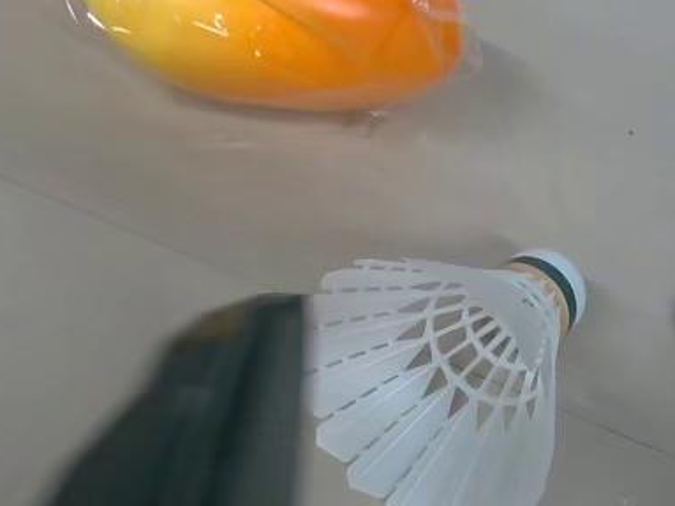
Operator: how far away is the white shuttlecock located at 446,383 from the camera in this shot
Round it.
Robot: It's roughly 17 cm from the lens.
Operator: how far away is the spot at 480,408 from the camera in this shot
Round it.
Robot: It's roughly 16 cm from the lens.
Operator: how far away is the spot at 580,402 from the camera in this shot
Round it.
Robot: It's roughly 18 cm from the lens.
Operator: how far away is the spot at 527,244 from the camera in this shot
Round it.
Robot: It's roughly 21 cm from the lens.
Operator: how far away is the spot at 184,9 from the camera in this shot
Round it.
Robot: It's roughly 18 cm from the lens.
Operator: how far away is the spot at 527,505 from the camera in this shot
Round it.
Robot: It's roughly 15 cm from the lens.
